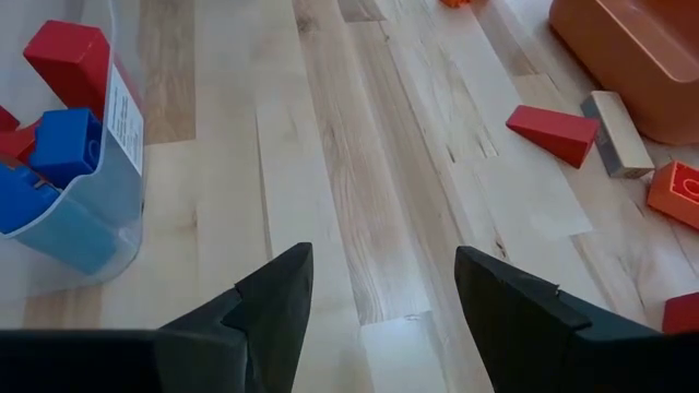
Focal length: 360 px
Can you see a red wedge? yes
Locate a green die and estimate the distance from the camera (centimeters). green die not found
